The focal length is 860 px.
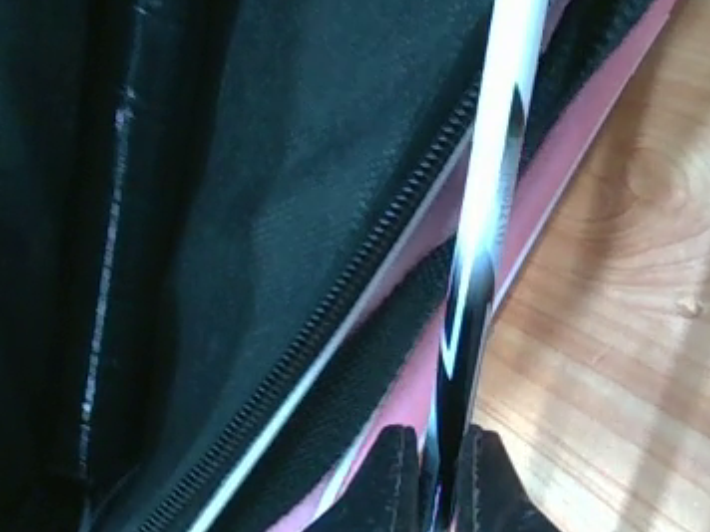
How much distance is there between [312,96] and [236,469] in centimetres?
7.4

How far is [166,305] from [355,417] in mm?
53

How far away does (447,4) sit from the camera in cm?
14.6

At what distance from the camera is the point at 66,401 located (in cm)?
19.9

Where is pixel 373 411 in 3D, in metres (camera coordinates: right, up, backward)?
(0.004, -0.029, -0.171)

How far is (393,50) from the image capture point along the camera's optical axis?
0.153 metres

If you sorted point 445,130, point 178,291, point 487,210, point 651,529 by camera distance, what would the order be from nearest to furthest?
point 487,210 → point 445,130 → point 651,529 → point 178,291

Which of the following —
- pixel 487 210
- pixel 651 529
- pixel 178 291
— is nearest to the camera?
pixel 487 210

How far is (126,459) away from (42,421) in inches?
0.81

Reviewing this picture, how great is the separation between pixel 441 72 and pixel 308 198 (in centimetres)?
3.6

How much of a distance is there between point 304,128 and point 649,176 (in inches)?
2.63

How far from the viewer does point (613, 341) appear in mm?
171

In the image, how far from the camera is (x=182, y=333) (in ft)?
0.630

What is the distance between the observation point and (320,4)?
0.166m

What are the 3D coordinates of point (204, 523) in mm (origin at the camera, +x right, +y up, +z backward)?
(-31, -53, -177)

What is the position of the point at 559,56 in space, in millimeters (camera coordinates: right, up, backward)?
(35, 36, -147)

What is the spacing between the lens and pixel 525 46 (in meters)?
0.115

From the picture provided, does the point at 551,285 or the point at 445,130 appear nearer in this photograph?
the point at 445,130

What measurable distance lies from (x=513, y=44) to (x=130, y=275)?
0.108m

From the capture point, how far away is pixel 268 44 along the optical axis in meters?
0.174

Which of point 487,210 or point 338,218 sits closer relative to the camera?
point 487,210

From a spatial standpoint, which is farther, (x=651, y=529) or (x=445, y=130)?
(x=651, y=529)

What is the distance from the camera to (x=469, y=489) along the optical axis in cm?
10.6
